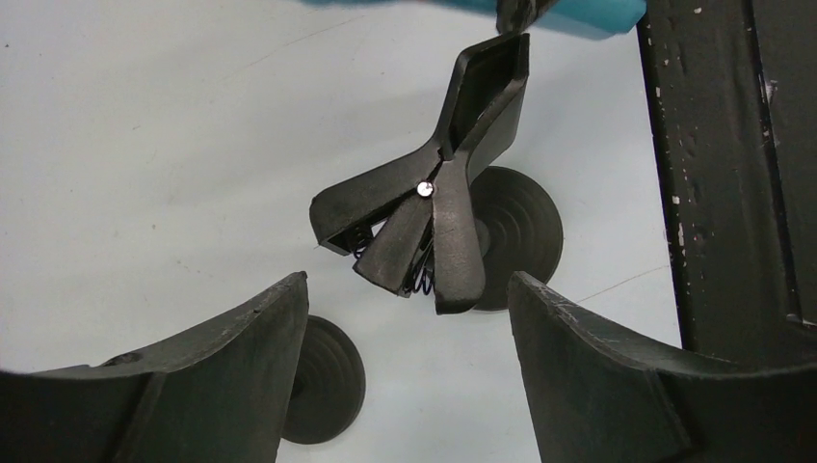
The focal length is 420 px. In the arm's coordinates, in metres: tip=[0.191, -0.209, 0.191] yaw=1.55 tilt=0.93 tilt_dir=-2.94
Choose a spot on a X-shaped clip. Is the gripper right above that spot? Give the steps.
X-shaped clip: at (409, 193)
Spot straight below the gripper: (479, 262)
Error right in the image ≈ 0.014 m (as if seen from straight overhead; perspective puts the point's pixel left of the landing spot)
Error up in the image ≈ 0.027 m
Image right, in the arm's axes = (cos(yaw), sin(yaw)) = (cos(1.55), sin(1.55)) = (0.021, 1.000)
Image up, in the arm's axes = (-sin(yaw), cos(yaw)) = (-1.000, 0.021)
Move = error right × image right + error up × image up = 0.014 × (0.021, 1.000) + 0.027 × (-1.000, 0.021) = (-0.027, 0.015) m
New position = tip + move = (0.191, -0.209) + (-0.027, 0.015) = (0.164, -0.194) m
Length of the move = √((-0.027)² + 0.015²) = 0.031 m
Lined up (within 0.02 m)? 0.031 ≥ 0.02, so no
